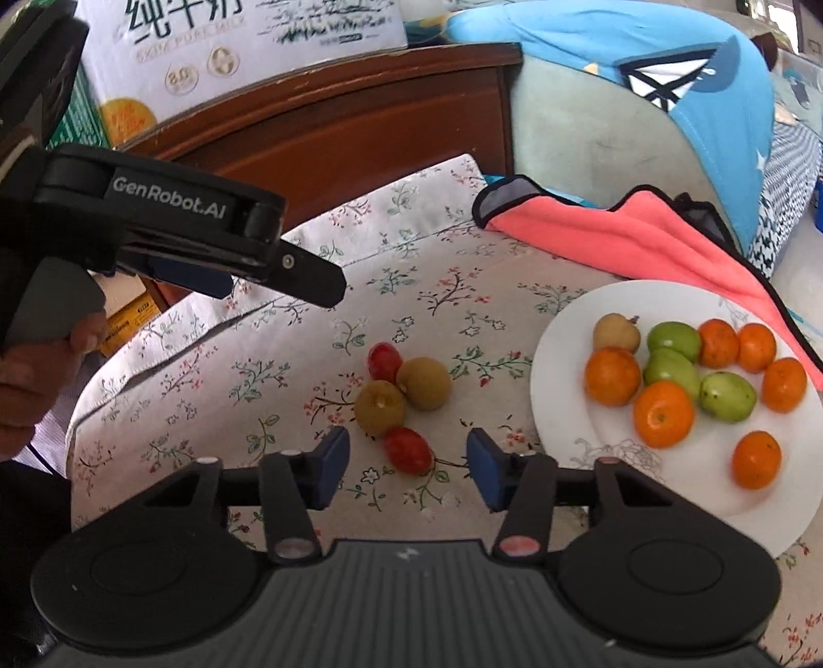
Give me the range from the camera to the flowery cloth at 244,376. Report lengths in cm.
It's 25.4 cm away.

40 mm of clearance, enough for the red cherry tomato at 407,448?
yes

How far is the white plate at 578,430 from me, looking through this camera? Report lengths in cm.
That's 17.1 cm.

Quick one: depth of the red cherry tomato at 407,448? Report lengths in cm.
Looks like 17.8 cm.

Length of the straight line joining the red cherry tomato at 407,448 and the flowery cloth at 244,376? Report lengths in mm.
141 mm or so.

